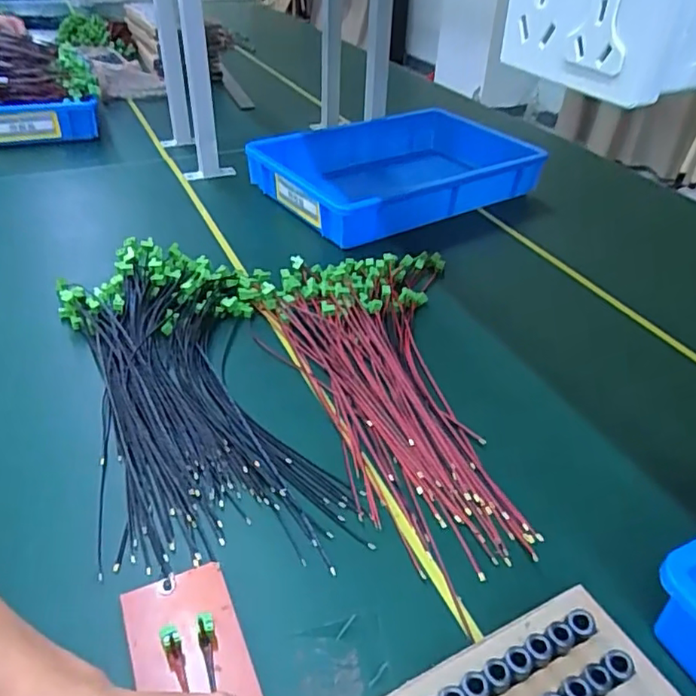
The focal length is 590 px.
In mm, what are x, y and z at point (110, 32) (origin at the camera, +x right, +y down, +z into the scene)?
(-573, -760, 1425)

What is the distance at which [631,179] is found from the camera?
3.181ft

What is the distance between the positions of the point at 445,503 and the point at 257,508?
16.0 cm

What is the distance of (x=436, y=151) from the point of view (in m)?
1.147

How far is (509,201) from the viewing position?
1.050 meters

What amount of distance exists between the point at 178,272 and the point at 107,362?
157mm

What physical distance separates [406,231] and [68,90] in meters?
0.647

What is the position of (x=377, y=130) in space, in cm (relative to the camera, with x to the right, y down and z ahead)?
(5.3, -39.7, 108.1)

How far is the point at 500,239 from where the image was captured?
2.962 ft

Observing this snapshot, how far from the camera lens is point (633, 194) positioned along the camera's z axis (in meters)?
0.963

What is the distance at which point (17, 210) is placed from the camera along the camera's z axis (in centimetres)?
88.5

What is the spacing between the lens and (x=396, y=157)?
112.1 centimetres

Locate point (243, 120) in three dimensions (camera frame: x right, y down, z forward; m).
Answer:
(-0.242, -0.527, 1.371)

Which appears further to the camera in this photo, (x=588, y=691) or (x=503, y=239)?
(x=503, y=239)

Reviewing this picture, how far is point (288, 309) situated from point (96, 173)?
1.669 feet

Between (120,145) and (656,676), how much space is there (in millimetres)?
1047

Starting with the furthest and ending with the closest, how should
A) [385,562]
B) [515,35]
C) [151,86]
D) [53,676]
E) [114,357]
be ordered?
[151,86]
[114,357]
[385,562]
[53,676]
[515,35]

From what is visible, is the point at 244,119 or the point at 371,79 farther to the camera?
the point at 371,79

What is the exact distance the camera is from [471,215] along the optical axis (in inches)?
37.95

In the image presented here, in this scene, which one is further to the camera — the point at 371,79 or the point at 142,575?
the point at 371,79

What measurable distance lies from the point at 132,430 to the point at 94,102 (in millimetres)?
739

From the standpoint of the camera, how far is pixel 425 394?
1.990ft

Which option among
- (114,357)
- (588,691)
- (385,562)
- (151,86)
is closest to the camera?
(588,691)
